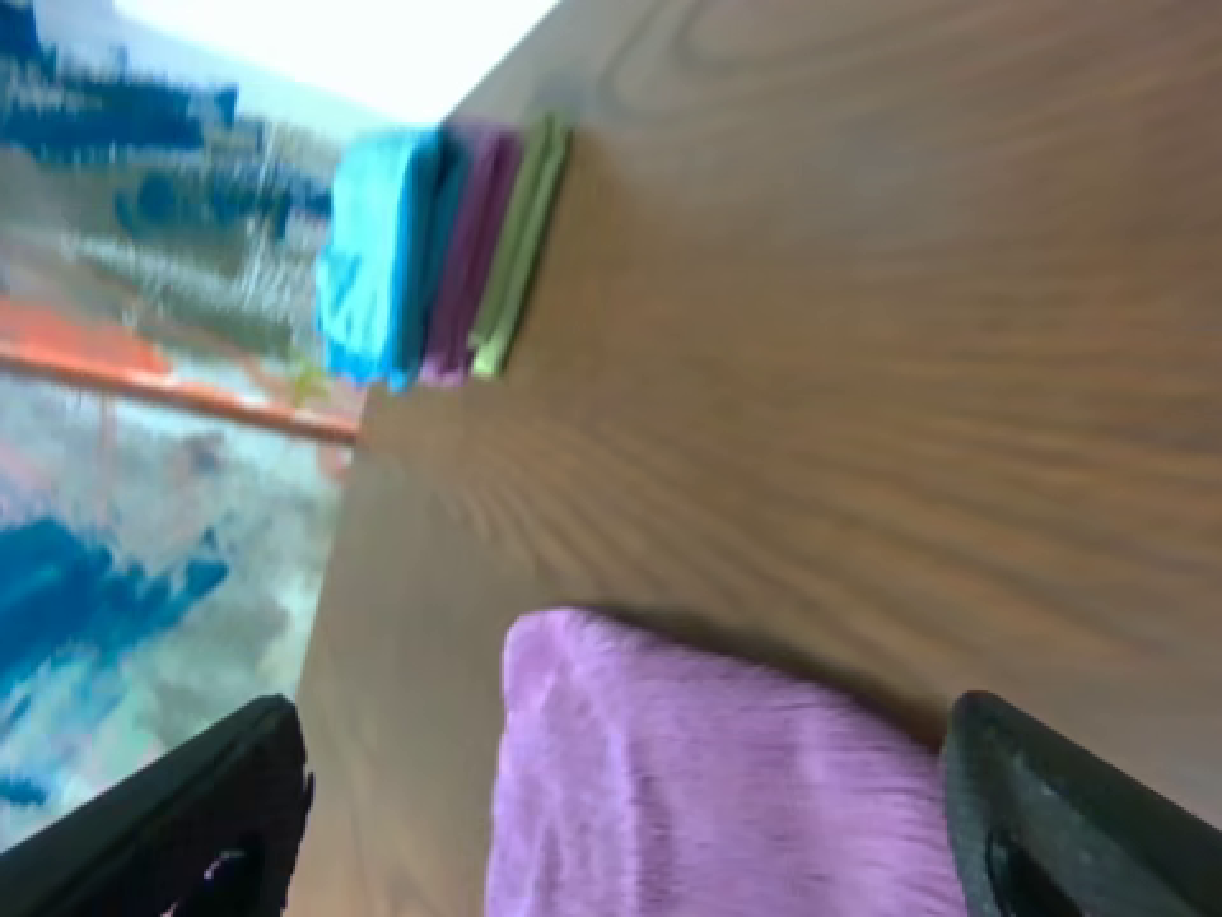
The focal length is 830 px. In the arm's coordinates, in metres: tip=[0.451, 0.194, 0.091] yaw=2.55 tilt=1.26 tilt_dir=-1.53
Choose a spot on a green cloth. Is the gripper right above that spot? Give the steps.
Green cloth: pixel (495, 329)
Going straight down, the gripper lands at: (1139, 787)
Gap right in the picture ~ -0.295 m
Gap up in the picture ~ 0.258 m
Picture right, in the arm's axes = (cos(yaw), sin(yaw)) = (cos(2.55), sin(2.55)) = (-0.830, 0.558)
Picture up, in the arm's axes = (-sin(yaw), cos(yaw)) = (-0.558, -0.830)
Move = gap right * picture right + gap up * picture up = -0.295 * (-0.830, 0.558) + 0.258 * (-0.558, -0.830) = (0.101, -0.379) m
New position = tip + move = (0.451, 0.194) + (0.101, -0.379) = (0.552, -0.185) m
Length of the move = sqrt(0.101**2 + (-0.379)**2) = 0.392 m
Lined up (within 0.02 m)? 0.392 >= 0.02, so no
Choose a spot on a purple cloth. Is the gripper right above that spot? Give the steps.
Purple cloth: pixel (495, 141)
Going straight down, the gripper lands at: (1139, 787)
Gap right in the picture ~ -0.248 m
Gap up in the picture ~ 0.349 m
Picture right, in the arm's axes = (cos(yaw), sin(yaw)) = (cos(2.55), sin(2.55)) = (-0.830, 0.558)
Picture up, in the arm's axes = (-sin(yaw), cos(yaw)) = (-0.558, -0.830)
Move = gap right * picture right + gap up * picture up = -0.248 * (-0.830, 0.558) + 0.349 * (-0.558, -0.830) = (0.011, -0.428) m
New position = tip + move = (0.451, 0.194) + (0.011, -0.428) = (0.462, -0.234) m
Length of the move = sqrt(0.011**2 + (-0.428)**2) = 0.428 m
Lined up (within 0.02 m)? 0.428 >= 0.02, so no
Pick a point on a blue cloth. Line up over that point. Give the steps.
Blue cloth: pixel (403, 169)
Going straight down, the gripper lands at: (1139, 787)
Gap right in the picture ~ -0.268 m
Gap up in the picture ~ 0.325 m
Picture right, in the arm's axes = (cos(yaw), sin(yaw)) = (cos(2.55), sin(2.55)) = (-0.830, 0.558)
Picture up, in the arm's axes = (-sin(yaw), cos(yaw)) = (-0.558, -0.830)
Move = gap right * picture right + gap up * picture up = -0.268 * (-0.830, 0.558) + 0.325 * (-0.558, -0.830) = (0.041, -0.419) m
New position = tip + move = (0.451, 0.194) + (0.041, -0.419) = (0.492, -0.225) m
Length of the move = sqrt(0.041**2 + (-0.419)**2) = 0.421 m
Already lined up (within 0.02 m)? 0.421 >= 0.02, so no
